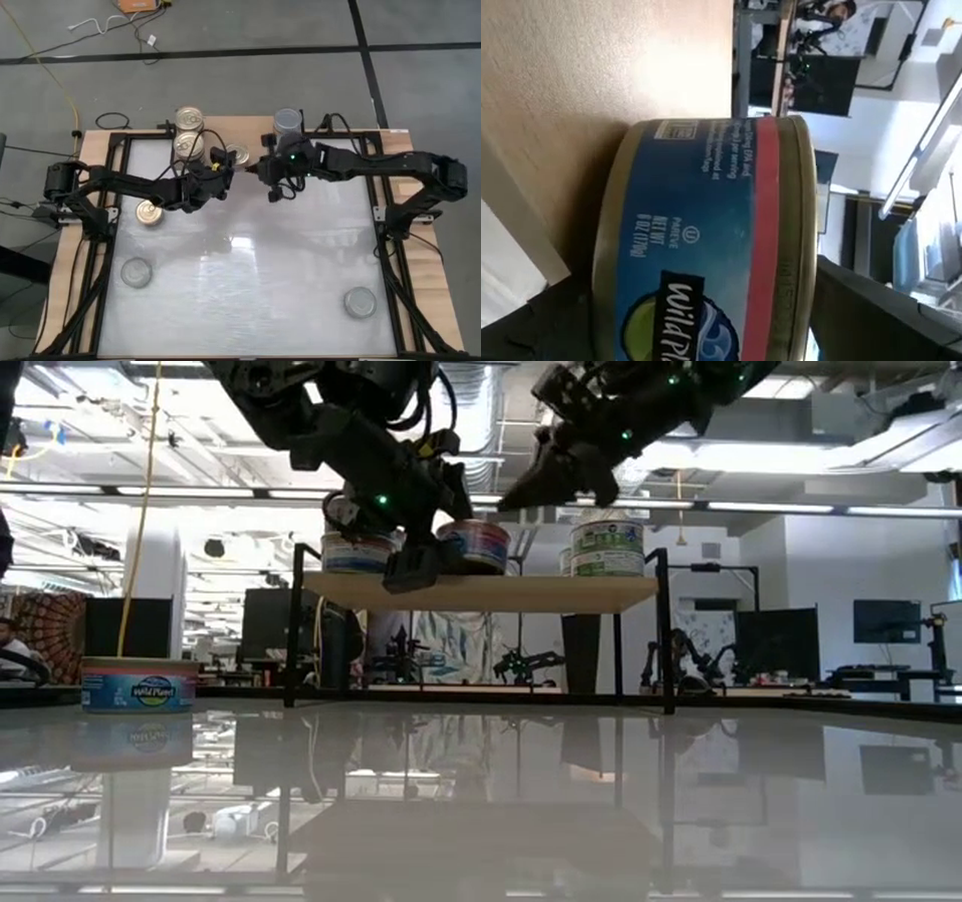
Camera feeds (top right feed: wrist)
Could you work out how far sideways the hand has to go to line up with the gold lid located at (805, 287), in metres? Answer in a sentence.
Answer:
Laterally, the gold lid located at (805, 287) lies away from the gripper tips by 0.018 metres to the right.
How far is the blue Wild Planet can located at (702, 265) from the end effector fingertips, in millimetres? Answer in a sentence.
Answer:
Measured from the fingertips, the blue Wild Planet can located at (702, 265) is 31 millimetres away.
